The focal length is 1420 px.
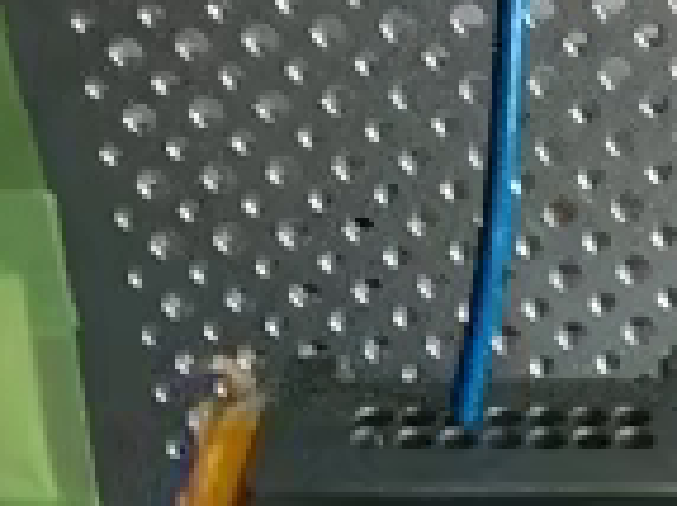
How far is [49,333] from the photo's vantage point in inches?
18.03

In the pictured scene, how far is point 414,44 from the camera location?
40.4cm

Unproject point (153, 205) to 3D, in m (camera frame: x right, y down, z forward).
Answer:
(-0.055, -0.014, 0.436)

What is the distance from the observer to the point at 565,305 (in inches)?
16.71

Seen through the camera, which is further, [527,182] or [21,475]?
[21,475]

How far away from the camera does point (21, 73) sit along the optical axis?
0.428 m

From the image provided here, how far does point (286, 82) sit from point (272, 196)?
1.39 inches

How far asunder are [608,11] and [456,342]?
111 mm

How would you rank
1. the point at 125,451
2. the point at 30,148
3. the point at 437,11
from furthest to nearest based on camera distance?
1. the point at 125,451
2. the point at 30,148
3. the point at 437,11

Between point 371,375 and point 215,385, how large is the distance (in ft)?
0.164

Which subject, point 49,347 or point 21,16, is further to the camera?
point 49,347

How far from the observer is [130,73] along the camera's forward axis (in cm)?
42.2

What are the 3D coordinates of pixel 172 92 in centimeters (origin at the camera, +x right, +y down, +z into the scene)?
(-4.8, -4.7, 42.2)

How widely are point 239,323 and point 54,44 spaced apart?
0.326 feet

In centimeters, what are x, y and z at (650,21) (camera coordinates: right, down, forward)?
(8.7, -6.5, 39.0)

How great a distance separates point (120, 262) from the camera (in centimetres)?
44.5

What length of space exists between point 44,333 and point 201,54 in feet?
0.347

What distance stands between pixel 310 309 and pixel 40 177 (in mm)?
90

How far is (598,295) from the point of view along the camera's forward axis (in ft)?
1.393

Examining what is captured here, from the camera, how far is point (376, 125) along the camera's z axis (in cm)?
41.7

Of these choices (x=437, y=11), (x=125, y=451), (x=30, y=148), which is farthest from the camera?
(x=125, y=451)

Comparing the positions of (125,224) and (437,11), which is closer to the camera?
(437,11)

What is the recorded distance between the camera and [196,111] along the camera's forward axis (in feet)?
1.395
